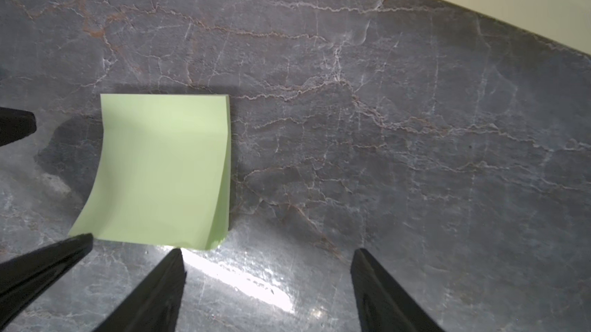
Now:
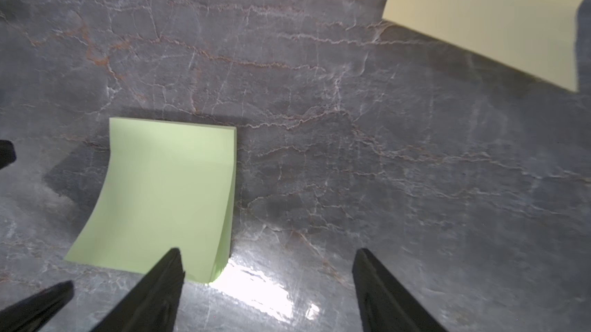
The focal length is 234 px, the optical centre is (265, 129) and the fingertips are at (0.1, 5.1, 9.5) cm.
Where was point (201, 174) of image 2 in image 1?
[196, 147]
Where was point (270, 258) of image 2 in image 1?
[266, 232]
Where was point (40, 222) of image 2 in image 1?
[36, 195]
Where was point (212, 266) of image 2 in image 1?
[206, 239]
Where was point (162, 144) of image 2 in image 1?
[156, 117]
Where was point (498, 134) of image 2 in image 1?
[508, 105]
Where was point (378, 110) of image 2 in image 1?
[379, 80]
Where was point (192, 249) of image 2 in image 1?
[187, 222]
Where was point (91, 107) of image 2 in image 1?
[87, 79]
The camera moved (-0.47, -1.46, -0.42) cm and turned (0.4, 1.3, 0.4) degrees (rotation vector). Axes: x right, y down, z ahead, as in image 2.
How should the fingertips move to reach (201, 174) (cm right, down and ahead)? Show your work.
In image 1: (196, 147)
Lens distortion: small
With the camera's turn undone = (196, 147) rotated by (-0.4, -1.3, -0.4) degrees = (190, 149)
Shift in y = 149 − 174 = -25 px
Pixels from centre = 149 − 129 = 20 px
Depth = (focal length × move down − pixels from centre × move ahead) ÷ shift = (234 × (-1.46) − 20 × (-0.42)) ÷ (-25) = (-341.64 − (-8.4)) ÷ (-25) = -333.24 ÷ (-25) = 13.3 cm
Right of the camera ≈ -3.7 cm
Down from the camera ≈ 2.4 cm
From the fingertips = (right, down, depth) − fingertips = (-3.7, 2.4, 13.3) − (0.1, 5.1, 9.5) = (-3.8, -2.7, 3.8) cm
If I closed now, would that point be between the fingertips? no
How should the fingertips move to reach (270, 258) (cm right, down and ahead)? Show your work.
In image 1: (266, 232)
Lens distortion: small, but non-square pixels can throw off triangulation
Depth ≈ 13.6 cm
Right of the camera ≈ 0.2 cm
Down from the camera ≈ 7.0 cm
From the fingertips = (right, down, depth) − fingertips = (0.2, 7.0, 13.6) − (0.1, 5.1, 9.5) = (0.1, 1.9, 4.1) cm
If I closed now, would that point be between the fingertips? no
